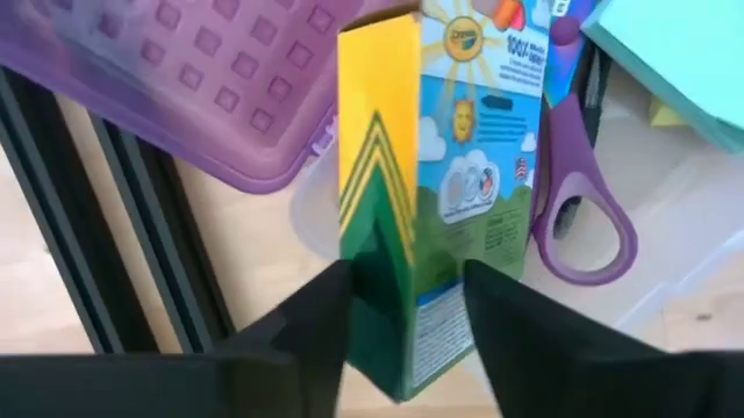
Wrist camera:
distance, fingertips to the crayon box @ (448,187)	3cm
